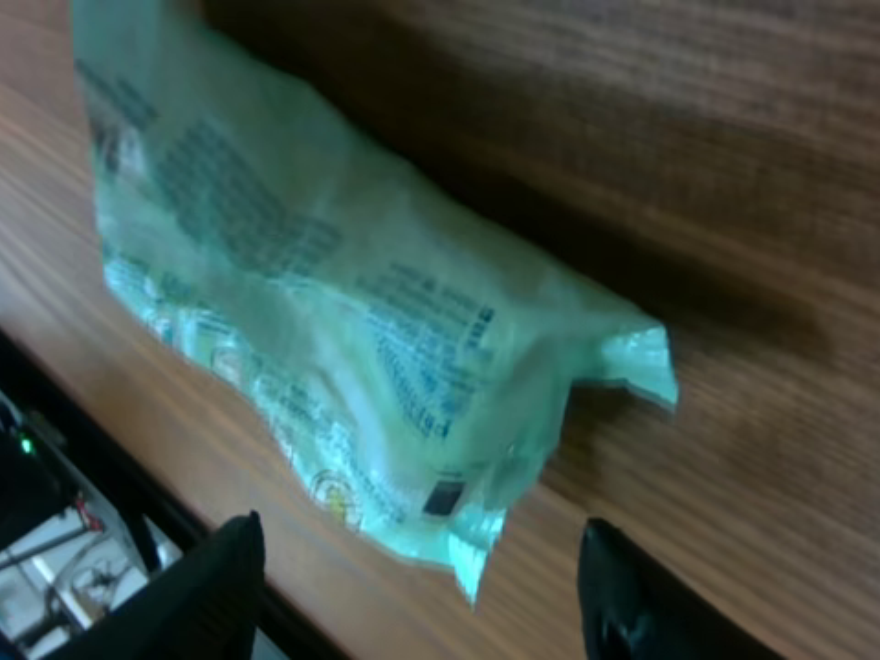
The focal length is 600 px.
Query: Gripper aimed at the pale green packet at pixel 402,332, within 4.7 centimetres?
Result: yes
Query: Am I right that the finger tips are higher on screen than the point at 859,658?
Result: yes
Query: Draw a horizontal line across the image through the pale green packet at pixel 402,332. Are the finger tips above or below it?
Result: below
